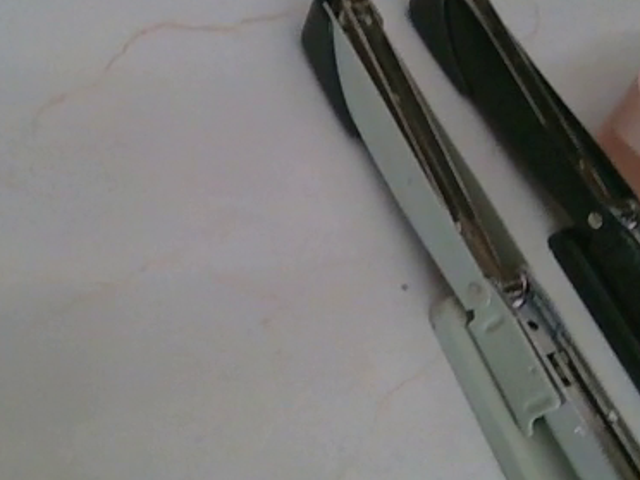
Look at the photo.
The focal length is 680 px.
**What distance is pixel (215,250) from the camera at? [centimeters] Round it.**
22 cm.

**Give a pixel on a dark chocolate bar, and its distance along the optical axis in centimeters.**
This image doesn't seem to have a dark chocolate bar in it.

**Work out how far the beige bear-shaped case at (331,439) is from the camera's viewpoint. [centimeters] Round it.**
The camera can't see the beige bear-shaped case from here.

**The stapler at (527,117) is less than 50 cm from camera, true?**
Yes.

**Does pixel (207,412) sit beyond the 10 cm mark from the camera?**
Yes.

